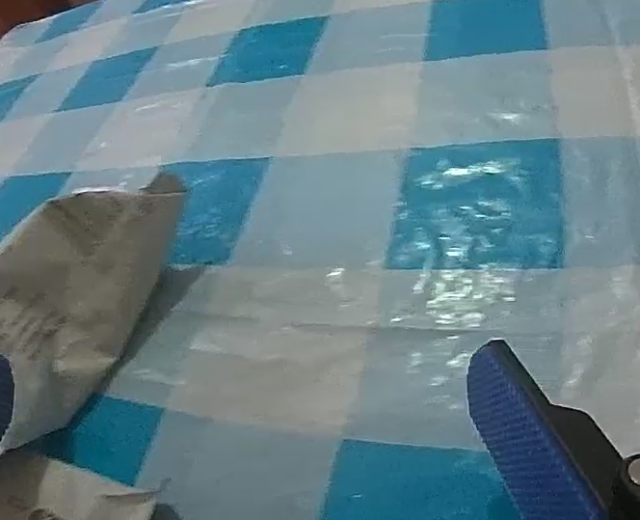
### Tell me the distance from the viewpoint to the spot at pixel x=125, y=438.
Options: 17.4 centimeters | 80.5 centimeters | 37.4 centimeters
17.4 centimeters

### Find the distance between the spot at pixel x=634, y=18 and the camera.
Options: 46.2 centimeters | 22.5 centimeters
22.5 centimeters

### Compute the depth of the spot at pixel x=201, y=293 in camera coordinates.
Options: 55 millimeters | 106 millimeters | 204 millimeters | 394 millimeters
204 millimeters

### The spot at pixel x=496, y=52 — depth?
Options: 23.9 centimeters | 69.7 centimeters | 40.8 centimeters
23.9 centimeters

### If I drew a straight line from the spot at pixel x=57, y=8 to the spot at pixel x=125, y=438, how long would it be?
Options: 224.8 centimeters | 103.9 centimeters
224.8 centimeters

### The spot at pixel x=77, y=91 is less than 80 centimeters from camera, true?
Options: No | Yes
Yes

